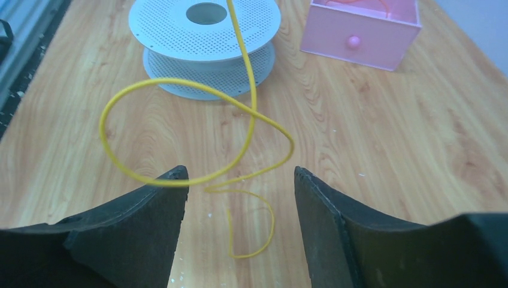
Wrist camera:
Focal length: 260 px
Operator: If the image were rotated by two quarter turns, would the pink box at (x=353, y=34) sit on the left or right?
Robot: Left
Operator: Could the gripper sweep through the whole left half of the photo and hit the pink box at (x=353, y=34)?
Robot: No
Operator: If I tell the robot to shift its gripper leftward in the camera frame, will that help it reach the white spool?
Robot: Yes
Operator: To get farther from the white spool, which way should the gripper slide sideways in the camera's view, left or right?
Robot: Right
